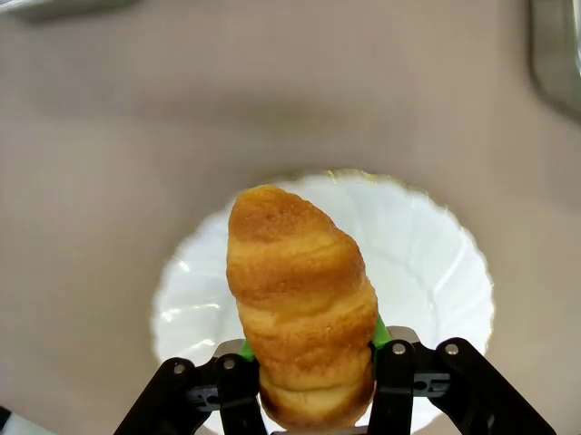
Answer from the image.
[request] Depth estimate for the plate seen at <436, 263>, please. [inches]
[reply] 7.0 inches
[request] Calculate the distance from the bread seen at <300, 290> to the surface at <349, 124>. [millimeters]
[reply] 103 millimeters
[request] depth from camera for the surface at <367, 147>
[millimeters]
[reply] 171 millimeters
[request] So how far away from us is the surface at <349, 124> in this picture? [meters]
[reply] 0.167 meters
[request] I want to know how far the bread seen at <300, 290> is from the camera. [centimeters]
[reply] 10.0 centimeters
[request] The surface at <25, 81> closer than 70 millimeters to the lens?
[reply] no
